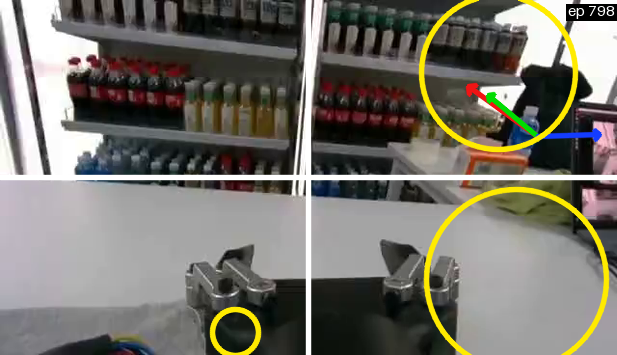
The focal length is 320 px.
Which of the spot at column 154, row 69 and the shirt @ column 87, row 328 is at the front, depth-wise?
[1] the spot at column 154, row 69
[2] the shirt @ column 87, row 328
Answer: 2
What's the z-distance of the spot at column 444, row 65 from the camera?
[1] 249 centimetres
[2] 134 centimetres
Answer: 2
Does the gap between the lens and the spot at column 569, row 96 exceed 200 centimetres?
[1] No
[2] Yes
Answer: 1
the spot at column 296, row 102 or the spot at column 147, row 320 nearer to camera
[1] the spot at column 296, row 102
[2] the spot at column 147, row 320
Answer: 2
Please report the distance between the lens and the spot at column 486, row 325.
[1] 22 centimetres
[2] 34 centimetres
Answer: 2
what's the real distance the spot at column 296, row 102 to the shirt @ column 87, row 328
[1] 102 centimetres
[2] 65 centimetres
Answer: 1
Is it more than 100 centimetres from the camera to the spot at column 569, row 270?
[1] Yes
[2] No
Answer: 2
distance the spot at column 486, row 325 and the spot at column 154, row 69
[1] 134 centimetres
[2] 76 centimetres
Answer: 1
